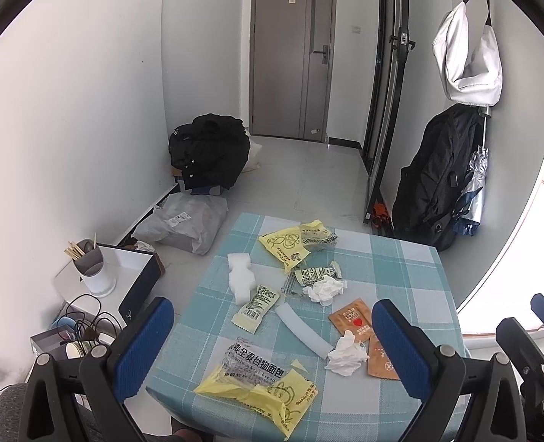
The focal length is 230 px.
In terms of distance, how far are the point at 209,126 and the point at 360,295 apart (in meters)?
1.084

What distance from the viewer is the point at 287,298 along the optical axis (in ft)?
1.096

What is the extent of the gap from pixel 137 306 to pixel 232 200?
2.839 feet

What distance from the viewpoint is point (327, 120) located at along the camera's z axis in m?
2.312

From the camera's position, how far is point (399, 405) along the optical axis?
19.2cm

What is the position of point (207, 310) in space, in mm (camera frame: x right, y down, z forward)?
(-92, 127, 310)

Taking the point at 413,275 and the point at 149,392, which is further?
the point at 413,275

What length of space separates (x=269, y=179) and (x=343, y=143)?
1.241 m

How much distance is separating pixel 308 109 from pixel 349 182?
3.689 feet

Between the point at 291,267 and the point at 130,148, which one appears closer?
the point at 291,267

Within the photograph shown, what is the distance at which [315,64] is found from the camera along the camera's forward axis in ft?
6.476

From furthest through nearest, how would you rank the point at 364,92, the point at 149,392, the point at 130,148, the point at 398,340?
the point at 364,92
the point at 130,148
the point at 149,392
the point at 398,340

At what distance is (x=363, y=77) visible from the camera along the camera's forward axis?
1916mm

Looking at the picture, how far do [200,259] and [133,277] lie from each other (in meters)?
0.319

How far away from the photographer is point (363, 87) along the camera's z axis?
78.12 inches

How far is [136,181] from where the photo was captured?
0.993 meters

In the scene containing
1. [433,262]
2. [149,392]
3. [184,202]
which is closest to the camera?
[149,392]

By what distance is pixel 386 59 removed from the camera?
4.823 ft

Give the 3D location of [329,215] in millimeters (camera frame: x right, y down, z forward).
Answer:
(319, -34, 1287)

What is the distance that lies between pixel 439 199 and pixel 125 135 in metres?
1.189

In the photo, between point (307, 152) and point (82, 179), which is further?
point (307, 152)

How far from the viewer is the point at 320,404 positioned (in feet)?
0.682

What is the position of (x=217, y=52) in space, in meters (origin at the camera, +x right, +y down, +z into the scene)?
(-0.433, -1.370, 1.506)
